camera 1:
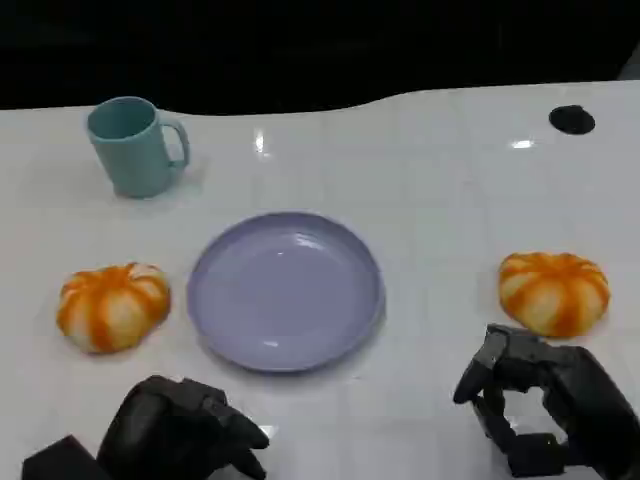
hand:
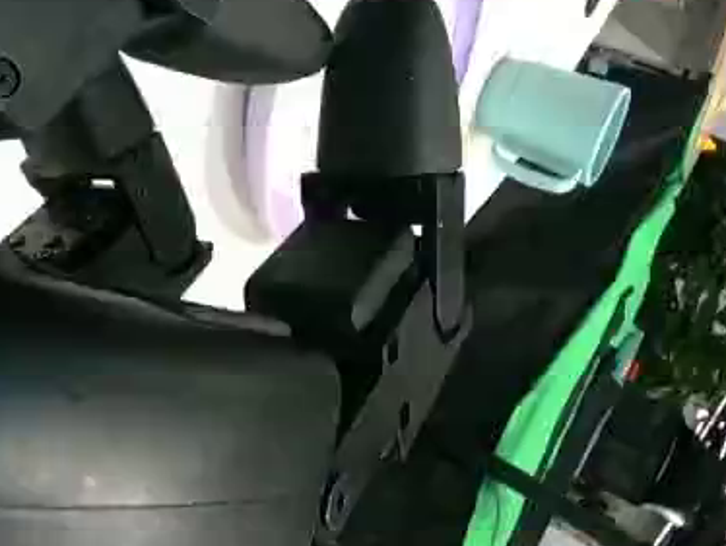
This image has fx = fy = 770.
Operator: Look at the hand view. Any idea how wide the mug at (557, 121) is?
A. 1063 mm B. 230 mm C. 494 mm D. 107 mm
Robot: D. 107 mm
